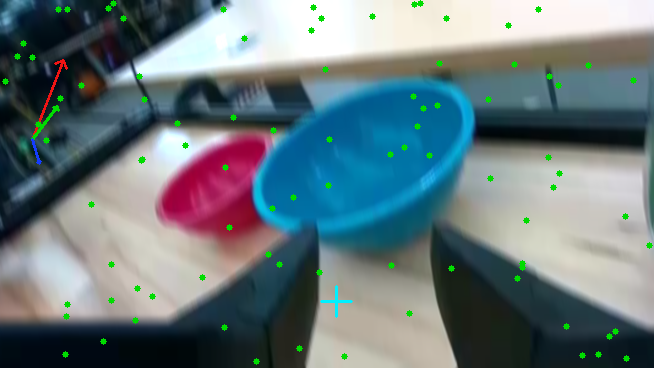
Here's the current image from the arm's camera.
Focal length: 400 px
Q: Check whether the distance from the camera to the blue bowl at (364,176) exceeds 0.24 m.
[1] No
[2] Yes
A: 2
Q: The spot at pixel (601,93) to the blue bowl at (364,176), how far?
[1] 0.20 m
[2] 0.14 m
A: 1
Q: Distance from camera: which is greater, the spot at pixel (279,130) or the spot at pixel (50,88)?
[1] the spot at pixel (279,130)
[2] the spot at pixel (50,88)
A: 2
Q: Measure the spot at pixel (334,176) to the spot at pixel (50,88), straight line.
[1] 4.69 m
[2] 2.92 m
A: 1
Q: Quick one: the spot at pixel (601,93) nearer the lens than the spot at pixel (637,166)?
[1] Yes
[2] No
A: 2
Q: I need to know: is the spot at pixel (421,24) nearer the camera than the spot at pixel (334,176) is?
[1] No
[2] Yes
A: 1
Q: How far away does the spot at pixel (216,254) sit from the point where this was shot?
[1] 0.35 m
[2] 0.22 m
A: 1
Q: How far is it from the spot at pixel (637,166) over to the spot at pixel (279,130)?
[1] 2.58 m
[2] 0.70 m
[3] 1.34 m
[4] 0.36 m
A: 4
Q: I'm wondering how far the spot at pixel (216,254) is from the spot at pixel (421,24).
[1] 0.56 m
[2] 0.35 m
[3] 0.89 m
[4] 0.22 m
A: 2
